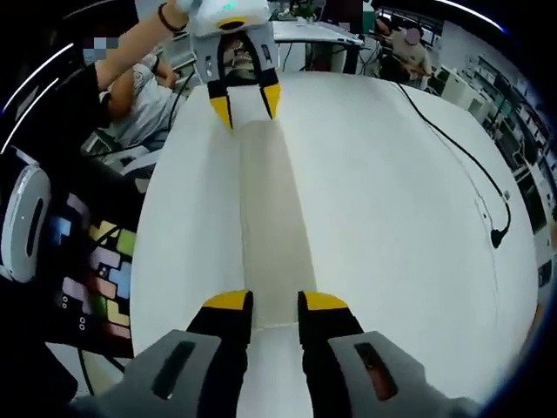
The distance between the lens and the bench seen at (392,219) is 18.7 centimeters.
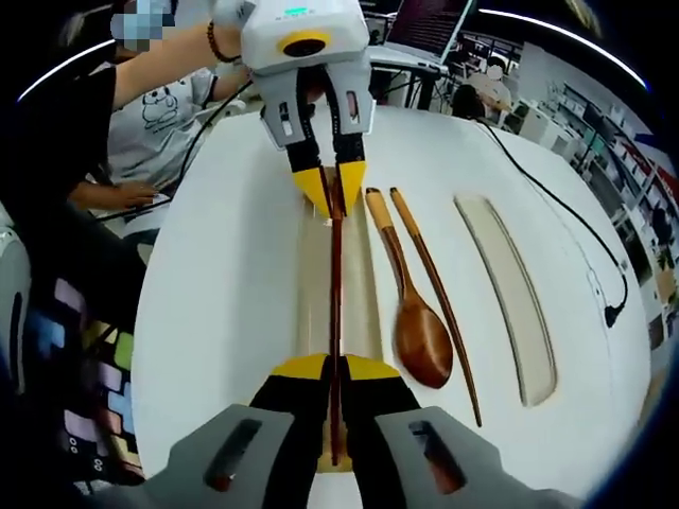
The distance between the lens and the brown wooden spoon seen at (419,334) is 13.1 centimeters.
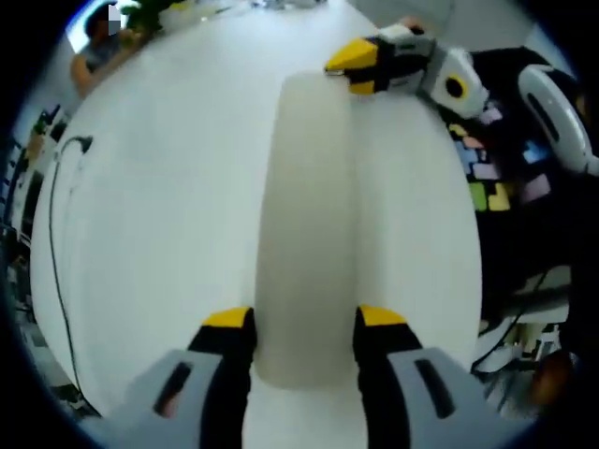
The distance between the lens and the white table seen at (159,206) is 14.2 centimeters.
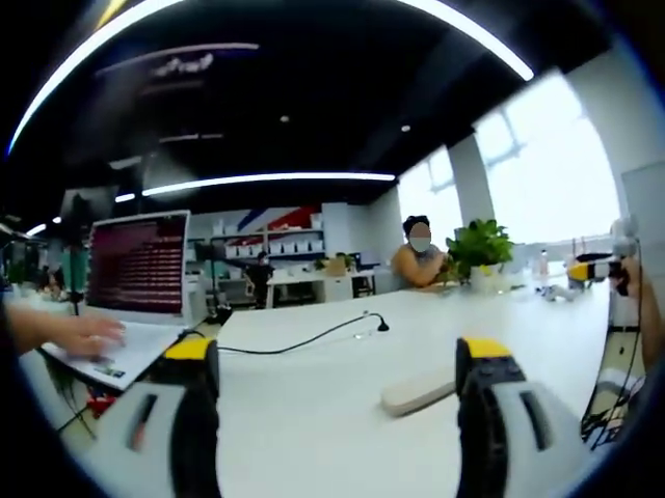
The distance between the lens and pixel (462,324) is 54.8 centimeters.
